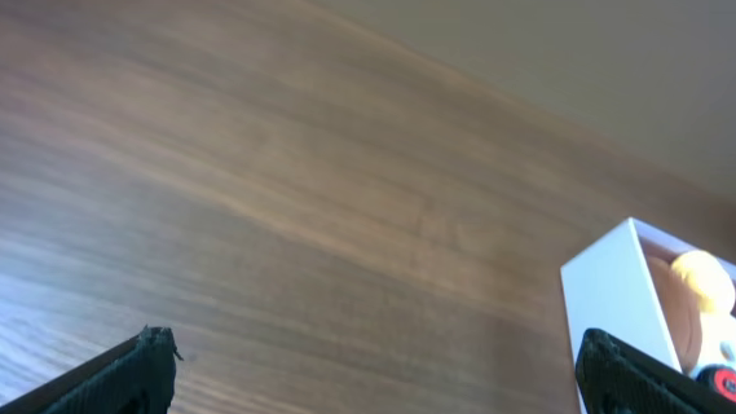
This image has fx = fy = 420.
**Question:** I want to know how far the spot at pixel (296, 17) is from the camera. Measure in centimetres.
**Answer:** 55.3 centimetres.

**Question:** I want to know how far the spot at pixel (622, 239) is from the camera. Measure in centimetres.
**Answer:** 35.9 centimetres.

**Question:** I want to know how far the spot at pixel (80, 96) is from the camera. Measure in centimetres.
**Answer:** 34.7 centimetres.

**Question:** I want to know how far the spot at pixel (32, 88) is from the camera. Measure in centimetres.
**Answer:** 33.6 centimetres.

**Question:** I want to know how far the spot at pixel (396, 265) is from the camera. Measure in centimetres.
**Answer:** 35.6 centimetres.

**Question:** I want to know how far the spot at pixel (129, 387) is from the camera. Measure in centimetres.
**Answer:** 8.0 centimetres.

